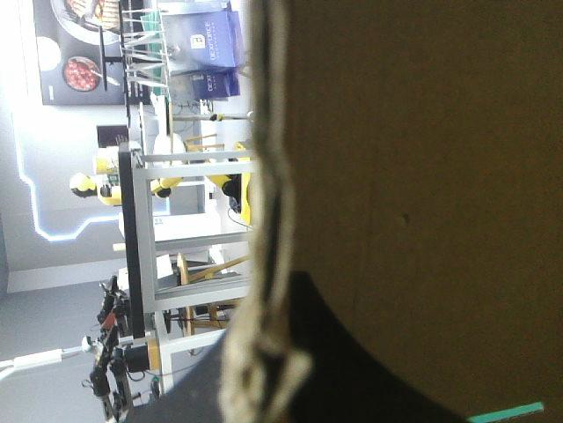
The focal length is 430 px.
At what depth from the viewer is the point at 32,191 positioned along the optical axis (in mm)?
5222

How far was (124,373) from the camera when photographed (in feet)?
6.745

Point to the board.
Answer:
(421, 175)

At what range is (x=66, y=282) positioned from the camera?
5.613 metres

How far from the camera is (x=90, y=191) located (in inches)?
141.86

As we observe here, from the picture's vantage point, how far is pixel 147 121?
4.465 metres

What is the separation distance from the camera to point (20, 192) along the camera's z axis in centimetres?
517.5

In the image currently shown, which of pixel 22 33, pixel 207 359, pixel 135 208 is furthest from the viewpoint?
pixel 22 33

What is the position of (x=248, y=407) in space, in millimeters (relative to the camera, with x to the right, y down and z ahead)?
(-4, 31, 62)

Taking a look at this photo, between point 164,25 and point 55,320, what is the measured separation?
3.901 meters

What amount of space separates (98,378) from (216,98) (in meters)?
1.549

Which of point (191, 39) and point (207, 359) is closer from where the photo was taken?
point (207, 359)

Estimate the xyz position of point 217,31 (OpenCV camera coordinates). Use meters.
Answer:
(-0.313, -0.824, 2.270)

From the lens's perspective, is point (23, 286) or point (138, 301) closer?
point (138, 301)

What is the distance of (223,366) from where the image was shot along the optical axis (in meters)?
0.074

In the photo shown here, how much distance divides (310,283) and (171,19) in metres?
2.334

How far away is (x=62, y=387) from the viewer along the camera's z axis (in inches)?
157.61

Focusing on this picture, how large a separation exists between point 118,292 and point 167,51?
1500 mm
